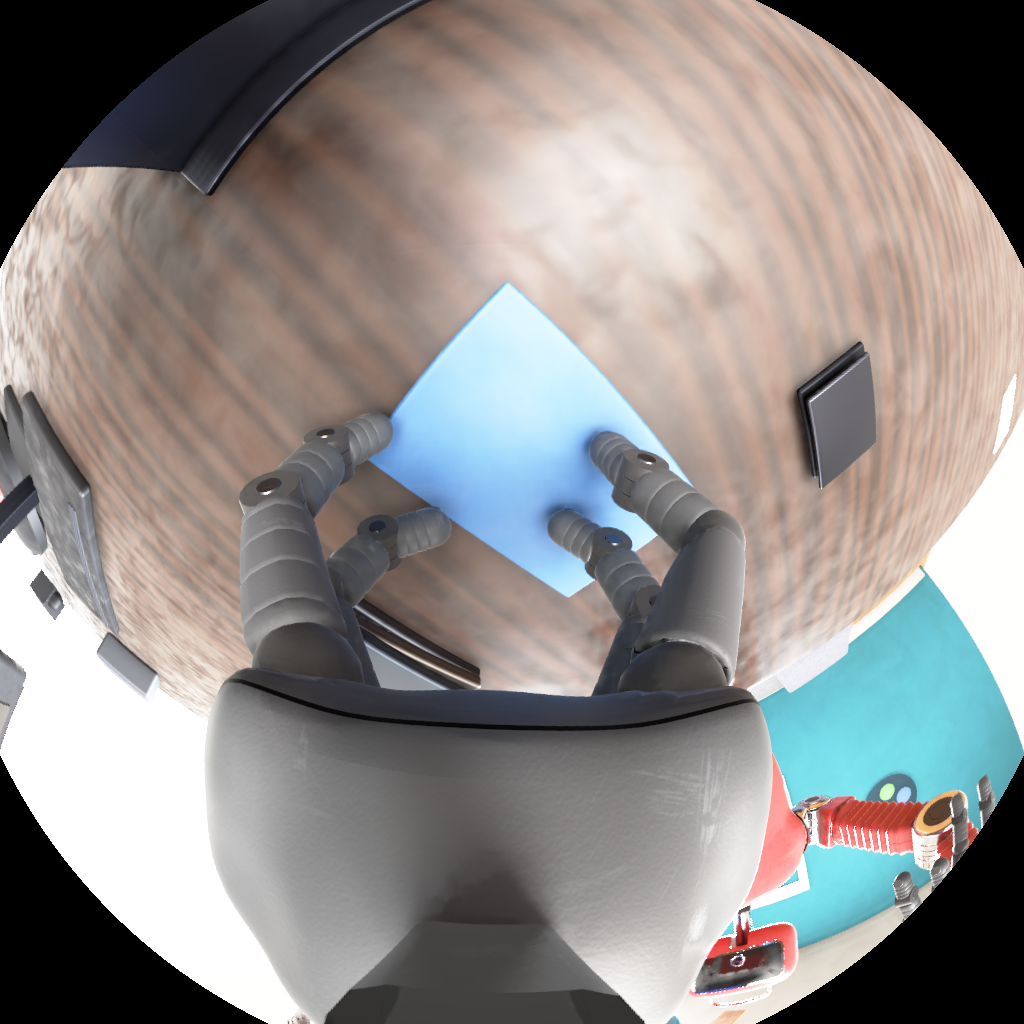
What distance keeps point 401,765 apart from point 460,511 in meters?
0.128

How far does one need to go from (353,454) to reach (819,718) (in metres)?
3.559

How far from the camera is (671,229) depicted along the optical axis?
83 mm

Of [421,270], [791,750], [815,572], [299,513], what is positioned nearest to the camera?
[299,513]

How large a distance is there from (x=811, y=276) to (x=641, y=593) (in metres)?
0.160

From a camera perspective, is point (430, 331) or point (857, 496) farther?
point (857, 496)

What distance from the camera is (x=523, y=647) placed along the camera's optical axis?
0.721 feet

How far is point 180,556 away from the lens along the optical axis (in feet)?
0.572

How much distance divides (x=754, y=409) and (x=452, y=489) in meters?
0.141

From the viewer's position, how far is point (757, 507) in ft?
0.507

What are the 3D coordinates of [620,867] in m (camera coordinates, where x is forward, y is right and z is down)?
(0.017, 0.009, 0.031)

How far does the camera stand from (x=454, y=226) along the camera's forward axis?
0.085 m

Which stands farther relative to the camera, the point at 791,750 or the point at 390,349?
the point at 791,750

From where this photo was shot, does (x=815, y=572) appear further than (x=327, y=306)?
Yes

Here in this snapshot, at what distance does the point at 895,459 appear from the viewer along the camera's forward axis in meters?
0.132

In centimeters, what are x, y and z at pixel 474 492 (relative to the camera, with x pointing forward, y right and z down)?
(14.4, -1.6, -0.8)

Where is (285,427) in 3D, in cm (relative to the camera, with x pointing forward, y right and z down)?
(12.6, -10.1, -3.8)

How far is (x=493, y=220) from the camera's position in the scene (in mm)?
85

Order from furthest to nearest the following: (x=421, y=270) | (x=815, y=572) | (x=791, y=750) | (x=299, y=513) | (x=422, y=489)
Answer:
(x=791, y=750) → (x=815, y=572) → (x=422, y=489) → (x=421, y=270) → (x=299, y=513)

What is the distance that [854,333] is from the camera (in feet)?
0.303

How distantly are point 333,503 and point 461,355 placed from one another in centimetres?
9.4

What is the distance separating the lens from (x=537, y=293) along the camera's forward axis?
101 millimetres

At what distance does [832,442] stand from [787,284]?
0.081m
